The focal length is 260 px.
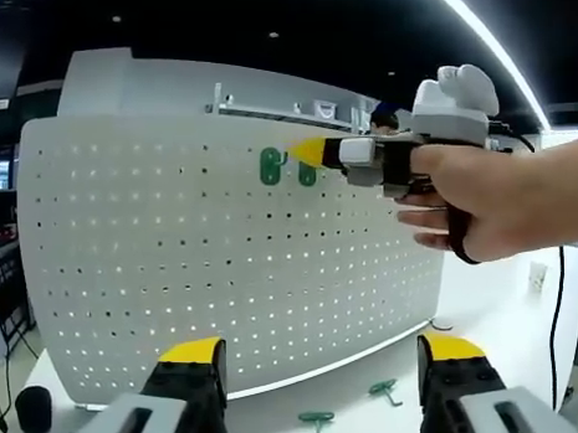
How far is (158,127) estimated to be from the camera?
9.78 inches

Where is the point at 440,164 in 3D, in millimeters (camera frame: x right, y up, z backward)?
(105, 37, -160)

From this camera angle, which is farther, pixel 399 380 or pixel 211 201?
pixel 399 380

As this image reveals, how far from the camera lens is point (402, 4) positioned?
5.383 ft

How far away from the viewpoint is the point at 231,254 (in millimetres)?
297

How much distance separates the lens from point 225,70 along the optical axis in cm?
260.3

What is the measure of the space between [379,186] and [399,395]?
1.061 feet

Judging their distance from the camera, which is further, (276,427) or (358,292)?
(358,292)

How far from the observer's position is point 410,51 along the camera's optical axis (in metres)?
2.330

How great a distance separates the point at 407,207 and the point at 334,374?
0.304 m

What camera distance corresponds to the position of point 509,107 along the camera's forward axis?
3021 millimetres

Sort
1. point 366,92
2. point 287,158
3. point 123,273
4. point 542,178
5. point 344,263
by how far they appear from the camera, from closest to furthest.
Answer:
point 542,178, point 123,273, point 287,158, point 344,263, point 366,92

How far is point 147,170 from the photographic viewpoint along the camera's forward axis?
24.8cm

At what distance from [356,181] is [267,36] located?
8.904 ft

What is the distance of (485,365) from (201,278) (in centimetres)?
27.8

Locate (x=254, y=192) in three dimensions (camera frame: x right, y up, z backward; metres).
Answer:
(-0.041, 0.027, -0.303)

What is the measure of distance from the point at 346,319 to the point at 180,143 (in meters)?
0.338

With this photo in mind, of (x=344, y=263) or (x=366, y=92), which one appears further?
(x=366, y=92)

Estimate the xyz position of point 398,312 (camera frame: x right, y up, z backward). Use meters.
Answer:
(0.202, -0.182, -0.441)

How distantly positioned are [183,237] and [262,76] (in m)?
3.035

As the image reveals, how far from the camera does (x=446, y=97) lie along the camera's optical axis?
0.170 metres

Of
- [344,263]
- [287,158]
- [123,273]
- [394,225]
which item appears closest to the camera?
[123,273]

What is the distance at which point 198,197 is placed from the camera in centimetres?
27.6
